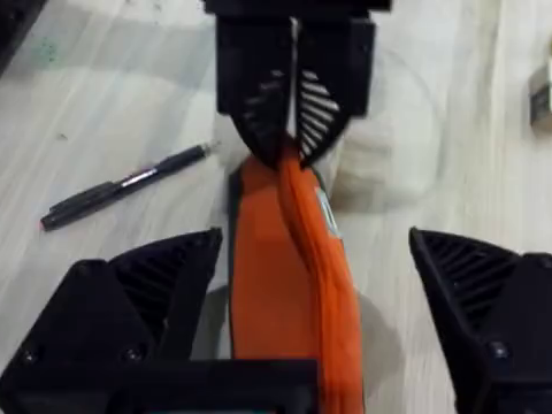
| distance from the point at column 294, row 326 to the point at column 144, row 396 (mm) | 153 |
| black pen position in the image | column 128, row 183 |
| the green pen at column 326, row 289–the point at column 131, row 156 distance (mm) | not in the image |
